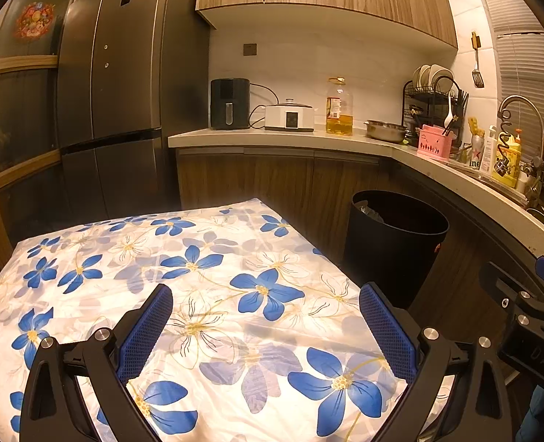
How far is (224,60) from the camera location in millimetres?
1166

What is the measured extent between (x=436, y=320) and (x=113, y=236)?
864 millimetres

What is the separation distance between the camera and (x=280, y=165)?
0.927 m

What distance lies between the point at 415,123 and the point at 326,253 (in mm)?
1064

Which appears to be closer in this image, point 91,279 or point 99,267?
point 91,279

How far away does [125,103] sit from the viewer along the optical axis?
0.690m

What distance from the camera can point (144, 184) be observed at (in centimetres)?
85.1

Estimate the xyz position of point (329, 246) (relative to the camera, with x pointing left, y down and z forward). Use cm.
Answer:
(-28.3, 12.3, 108.6)

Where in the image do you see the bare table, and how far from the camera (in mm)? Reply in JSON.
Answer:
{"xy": [95, 249], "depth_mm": 344}

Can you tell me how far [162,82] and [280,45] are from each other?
2.694 ft

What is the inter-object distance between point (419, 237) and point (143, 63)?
103.0 cm

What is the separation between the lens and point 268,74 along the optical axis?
120.3 cm

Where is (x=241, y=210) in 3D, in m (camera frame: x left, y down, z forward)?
(0.076, -0.027, 0.573)

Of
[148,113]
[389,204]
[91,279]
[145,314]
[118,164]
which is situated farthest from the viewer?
[118,164]

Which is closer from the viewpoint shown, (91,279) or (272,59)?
(91,279)

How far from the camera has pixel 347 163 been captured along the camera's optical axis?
90.4 cm

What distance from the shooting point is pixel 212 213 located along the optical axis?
0.556 metres

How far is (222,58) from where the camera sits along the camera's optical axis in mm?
1161
